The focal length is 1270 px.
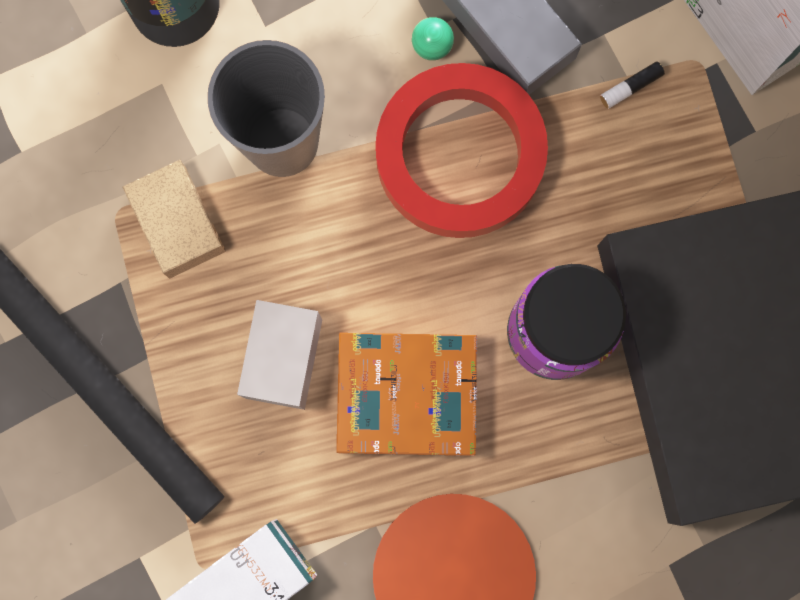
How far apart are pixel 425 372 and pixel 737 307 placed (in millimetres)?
195

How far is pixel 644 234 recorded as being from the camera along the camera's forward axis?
0.784 m

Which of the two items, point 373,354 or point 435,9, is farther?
point 435,9

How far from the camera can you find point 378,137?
81.0 centimetres

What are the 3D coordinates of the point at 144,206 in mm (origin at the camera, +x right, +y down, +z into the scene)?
(-161, -59, 804)

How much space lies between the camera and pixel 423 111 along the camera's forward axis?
0.837 meters

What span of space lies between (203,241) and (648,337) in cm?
28.3

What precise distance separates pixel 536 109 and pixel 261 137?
17.9 cm

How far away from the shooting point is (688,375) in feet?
2.533

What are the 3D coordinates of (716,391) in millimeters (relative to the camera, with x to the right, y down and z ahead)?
(192, 55, 771)

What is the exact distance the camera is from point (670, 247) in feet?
2.567

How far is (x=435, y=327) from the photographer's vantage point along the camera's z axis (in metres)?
0.818

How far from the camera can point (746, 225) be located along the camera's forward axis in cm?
78.4

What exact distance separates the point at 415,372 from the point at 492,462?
79 millimetres

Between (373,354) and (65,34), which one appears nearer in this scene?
(373,354)

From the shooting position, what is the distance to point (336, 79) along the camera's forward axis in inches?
33.09
